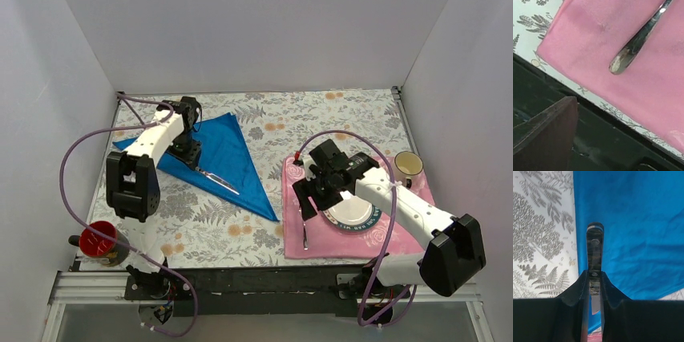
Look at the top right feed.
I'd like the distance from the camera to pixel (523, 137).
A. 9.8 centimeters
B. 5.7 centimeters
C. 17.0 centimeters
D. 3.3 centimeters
A
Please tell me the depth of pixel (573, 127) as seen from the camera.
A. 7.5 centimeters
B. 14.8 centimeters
B
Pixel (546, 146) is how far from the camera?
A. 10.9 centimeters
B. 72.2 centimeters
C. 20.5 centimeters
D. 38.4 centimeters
A
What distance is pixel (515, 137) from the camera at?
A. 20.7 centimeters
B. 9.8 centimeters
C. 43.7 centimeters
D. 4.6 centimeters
B
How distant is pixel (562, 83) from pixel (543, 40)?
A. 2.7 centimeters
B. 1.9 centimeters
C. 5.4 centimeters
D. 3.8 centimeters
C
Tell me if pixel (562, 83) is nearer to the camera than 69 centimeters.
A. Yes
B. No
A
